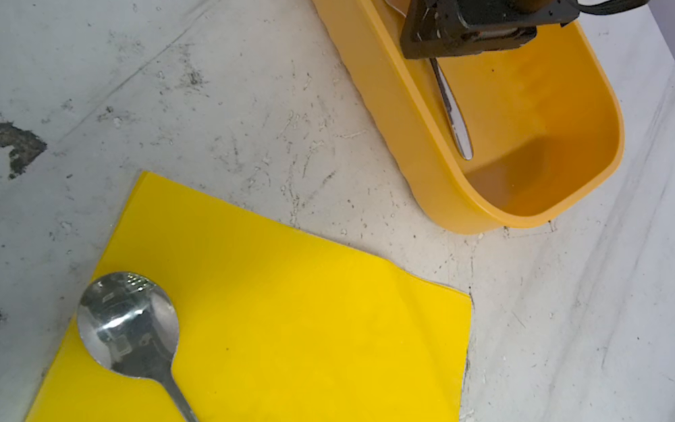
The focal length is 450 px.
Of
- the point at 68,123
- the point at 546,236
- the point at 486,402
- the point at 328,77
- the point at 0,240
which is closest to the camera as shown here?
the point at 0,240

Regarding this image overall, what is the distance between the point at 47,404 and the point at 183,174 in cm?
10.9

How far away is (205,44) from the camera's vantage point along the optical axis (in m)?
0.283

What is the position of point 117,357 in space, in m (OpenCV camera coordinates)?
(-0.091, 0.059, 0.219)

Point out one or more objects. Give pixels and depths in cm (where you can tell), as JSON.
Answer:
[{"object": "orange tub", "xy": [495, 209]}, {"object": "paper napkin", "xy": [329, 346], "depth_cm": 25.2}, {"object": "spoon", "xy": [187, 410], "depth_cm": 22.5}]

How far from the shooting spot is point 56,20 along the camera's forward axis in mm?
263

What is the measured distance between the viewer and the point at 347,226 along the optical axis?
0.911ft

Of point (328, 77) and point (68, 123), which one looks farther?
point (328, 77)

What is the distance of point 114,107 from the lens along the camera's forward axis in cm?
25.8

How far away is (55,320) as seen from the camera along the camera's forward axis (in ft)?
0.739

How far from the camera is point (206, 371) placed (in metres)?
0.233

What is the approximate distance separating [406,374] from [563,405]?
125 millimetres

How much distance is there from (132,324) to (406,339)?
0.449 ft

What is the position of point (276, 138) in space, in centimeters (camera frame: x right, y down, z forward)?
(-3.2, -3.9, 28.0)

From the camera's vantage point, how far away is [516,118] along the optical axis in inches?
13.55

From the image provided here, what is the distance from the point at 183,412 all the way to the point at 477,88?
10.73 inches

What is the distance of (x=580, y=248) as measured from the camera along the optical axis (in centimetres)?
33.1

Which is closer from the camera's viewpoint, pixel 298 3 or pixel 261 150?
pixel 261 150
